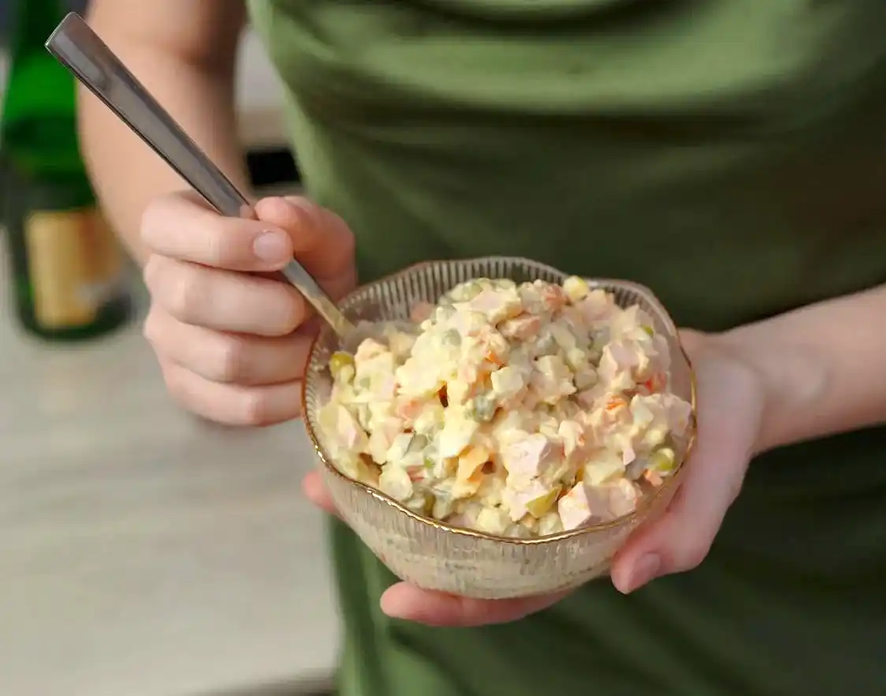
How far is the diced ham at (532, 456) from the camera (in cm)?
43.3
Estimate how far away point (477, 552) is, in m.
0.450
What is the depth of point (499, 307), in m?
0.481
